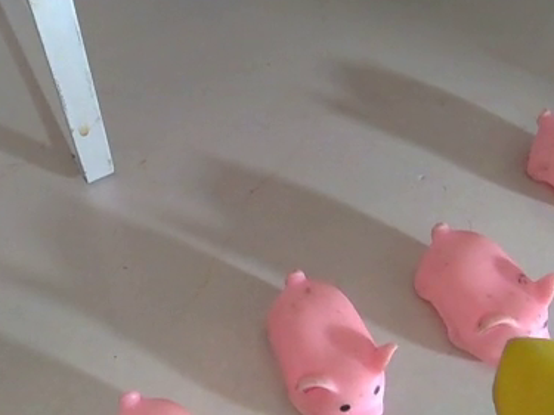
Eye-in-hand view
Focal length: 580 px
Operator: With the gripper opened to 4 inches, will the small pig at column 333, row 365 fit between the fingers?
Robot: Yes.
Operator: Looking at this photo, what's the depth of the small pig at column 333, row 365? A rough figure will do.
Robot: It's about 17 centimetres away.
